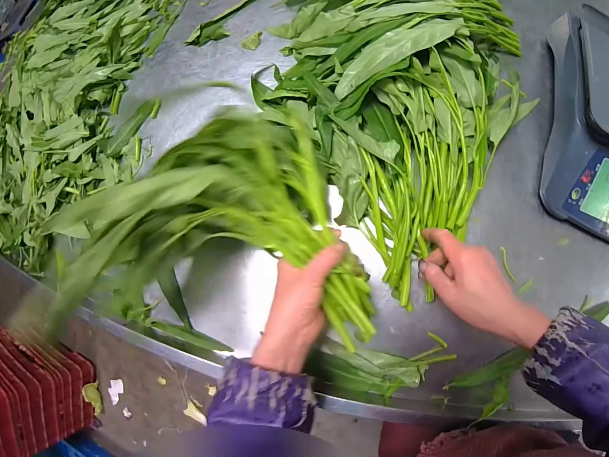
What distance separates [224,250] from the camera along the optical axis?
1.468 ft

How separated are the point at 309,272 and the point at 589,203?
0.39m

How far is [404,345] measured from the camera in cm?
39.1

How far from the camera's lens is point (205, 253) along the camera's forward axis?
17.63 inches

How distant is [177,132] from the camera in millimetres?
479

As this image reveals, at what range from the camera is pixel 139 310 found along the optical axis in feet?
1.46

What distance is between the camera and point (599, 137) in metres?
0.28

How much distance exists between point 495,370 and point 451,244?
0.22 metres

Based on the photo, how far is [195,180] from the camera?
268mm

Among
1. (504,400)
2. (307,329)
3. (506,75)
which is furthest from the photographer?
(506,75)

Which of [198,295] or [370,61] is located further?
[198,295]

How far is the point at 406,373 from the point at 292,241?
0.22 meters

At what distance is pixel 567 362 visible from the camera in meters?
0.20

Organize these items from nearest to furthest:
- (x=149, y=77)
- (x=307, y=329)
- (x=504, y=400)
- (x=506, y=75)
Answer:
(x=307, y=329) → (x=504, y=400) → (x=506, y=75) → (x=149, y=77)

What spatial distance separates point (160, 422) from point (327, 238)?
1.34 meters

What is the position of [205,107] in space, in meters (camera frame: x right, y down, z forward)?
(-0.157, -0.187, 0.475)

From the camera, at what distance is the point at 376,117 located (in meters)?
0.39

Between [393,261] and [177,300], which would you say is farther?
[177,300]

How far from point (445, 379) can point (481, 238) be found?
196 mm

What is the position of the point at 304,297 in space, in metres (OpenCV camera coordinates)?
(0.000, 0.065, 0.305)

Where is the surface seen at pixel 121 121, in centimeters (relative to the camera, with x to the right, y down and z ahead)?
(-33.2, -19.2, 50.3)

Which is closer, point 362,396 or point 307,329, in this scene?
point 307,329

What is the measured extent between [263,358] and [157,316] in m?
0.23
